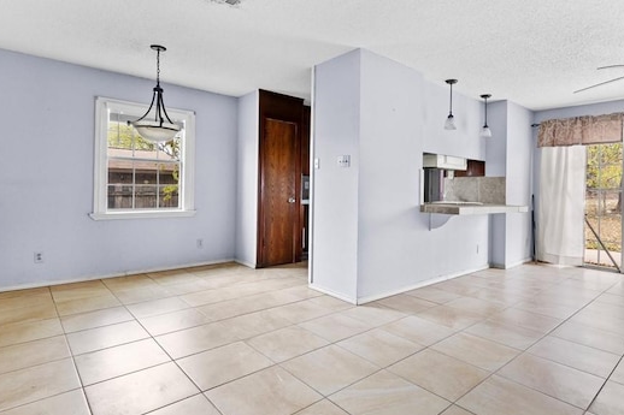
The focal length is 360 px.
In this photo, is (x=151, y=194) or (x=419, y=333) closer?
(x=419, y=333)

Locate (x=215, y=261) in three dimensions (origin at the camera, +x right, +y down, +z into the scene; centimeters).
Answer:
(-150, 85, 570)

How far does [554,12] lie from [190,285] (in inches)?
177

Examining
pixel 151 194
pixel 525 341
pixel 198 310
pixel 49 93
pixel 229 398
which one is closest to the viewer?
pixel 229 398

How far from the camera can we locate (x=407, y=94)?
13.6 feet

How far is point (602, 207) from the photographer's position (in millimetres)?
5396

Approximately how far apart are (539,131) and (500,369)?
5.03 metres

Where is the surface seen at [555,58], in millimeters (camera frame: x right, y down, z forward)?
(2599, -1588, 3699)

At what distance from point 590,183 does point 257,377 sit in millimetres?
5976

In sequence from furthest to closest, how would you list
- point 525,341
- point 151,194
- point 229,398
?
point 151,194 > point 525,341 > point 229,398

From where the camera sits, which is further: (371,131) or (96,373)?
(371,131)

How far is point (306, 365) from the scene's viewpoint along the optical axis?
2402mm

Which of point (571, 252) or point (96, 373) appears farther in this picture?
point (571, 252)

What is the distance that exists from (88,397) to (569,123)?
682 centimetres

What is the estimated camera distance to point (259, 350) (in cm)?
262

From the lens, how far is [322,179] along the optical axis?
4.16 m

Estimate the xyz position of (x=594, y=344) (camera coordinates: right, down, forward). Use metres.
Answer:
(2.20, 1.07, 2.68)

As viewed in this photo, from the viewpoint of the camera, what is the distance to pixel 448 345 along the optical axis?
2680 millimetres

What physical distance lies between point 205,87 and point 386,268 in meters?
3.64

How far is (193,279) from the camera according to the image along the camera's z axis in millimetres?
4662

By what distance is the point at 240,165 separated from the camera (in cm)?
578

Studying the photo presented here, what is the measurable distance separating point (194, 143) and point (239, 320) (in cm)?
311

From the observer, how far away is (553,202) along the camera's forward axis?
225 inches
